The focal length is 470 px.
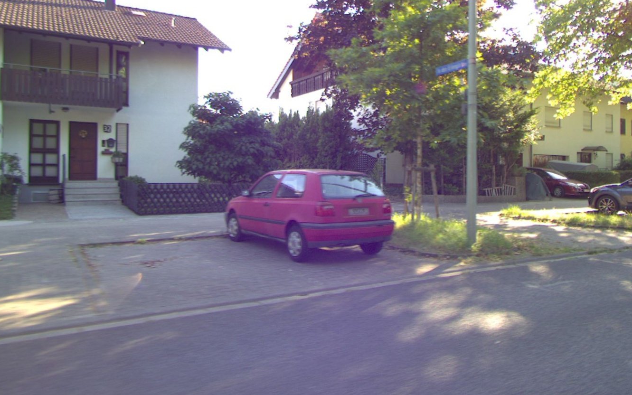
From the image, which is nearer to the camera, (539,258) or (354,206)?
(354,206)

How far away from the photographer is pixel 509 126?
69.7 ft

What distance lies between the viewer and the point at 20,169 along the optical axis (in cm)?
1589

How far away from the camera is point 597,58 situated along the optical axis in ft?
72.4

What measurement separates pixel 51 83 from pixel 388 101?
11.6 m

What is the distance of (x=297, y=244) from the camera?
24.0 feet

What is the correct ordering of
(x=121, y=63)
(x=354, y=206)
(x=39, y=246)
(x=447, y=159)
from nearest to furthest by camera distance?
1. (x=354, y=206)
2. (x=39, y=246)
3. (x=121, y=63)
4. (x=447, y=159)

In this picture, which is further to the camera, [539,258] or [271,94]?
[271,94]

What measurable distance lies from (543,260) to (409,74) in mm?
4325

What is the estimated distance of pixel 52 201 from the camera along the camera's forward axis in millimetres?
15456

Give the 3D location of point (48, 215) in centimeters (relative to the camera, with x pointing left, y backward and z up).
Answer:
(706, -1218, -45)

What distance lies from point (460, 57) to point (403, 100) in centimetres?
132

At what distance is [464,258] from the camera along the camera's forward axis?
7646mm

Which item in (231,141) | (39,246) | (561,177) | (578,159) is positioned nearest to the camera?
(39,246)

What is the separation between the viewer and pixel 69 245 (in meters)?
7.97

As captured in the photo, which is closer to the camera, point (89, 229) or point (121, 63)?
point (89, 229)

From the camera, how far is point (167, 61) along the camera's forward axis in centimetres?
1831

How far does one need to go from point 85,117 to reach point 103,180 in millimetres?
2578

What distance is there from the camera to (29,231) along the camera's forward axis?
30.4ft

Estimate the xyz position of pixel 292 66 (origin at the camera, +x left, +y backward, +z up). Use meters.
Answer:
(1.70, -32.42, 8.86)

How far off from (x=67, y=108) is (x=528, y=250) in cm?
1562

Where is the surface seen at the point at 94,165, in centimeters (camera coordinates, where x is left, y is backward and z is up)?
(827, -1717, 113)

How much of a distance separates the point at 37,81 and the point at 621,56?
25.3 metres
